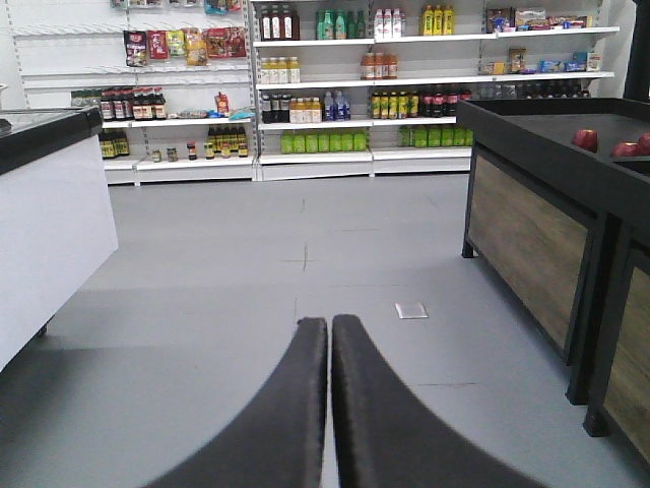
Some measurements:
### whether the point at (108, 425) is farther from the viewer than the point at (334, 424)
Return a boolean.
True

### whether the point at (373, 131) is farther from the viewer than the point at (635, 259)
Return a boolean.
True

### whether the point at (571, 364) is farther from the viewer than the point at (161, 311)
Return a boolean.
False

### Let me know the depth of the point at (543, 453). Use a full sentence.
From where the picture was taken, the point at (543, 453) is about 133 centimeters away.

### Using depth, how far is the point at (543, 453) from the point at (373, 131)? Use a full sentence.
The straight-line distance between the point at (543, 453) and the point at (373, 131) is 325 centimeters.

### If you stretched a string from the point at (635, 259) straight to the point at (334, 424), how long would it be? Use a full sentence.
Going straight from the point at (635, 259) to the point at (334, 424) covers 124 centimeters.

### Based on this photo, what's the distance between the point at (161, 311) and the point at (108, 425)? Use a full sentence.
The vector from the point at (161, 311) to the point at (108, 425) has a length of 65 centimeters.

